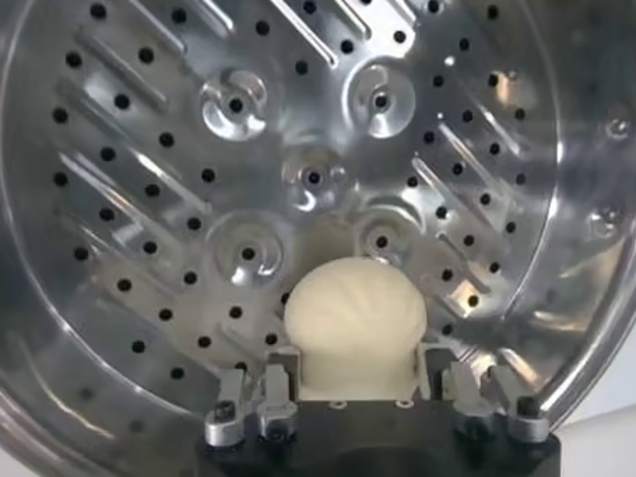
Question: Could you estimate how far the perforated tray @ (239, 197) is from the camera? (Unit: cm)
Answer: 22.7

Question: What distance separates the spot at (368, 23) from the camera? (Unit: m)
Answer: 0.224

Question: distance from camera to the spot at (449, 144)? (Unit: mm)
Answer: 241

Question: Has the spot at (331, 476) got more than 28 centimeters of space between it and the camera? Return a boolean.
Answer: False

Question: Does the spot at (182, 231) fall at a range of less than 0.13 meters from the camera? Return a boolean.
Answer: False

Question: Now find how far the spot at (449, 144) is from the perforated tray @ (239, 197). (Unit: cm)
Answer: 11.2

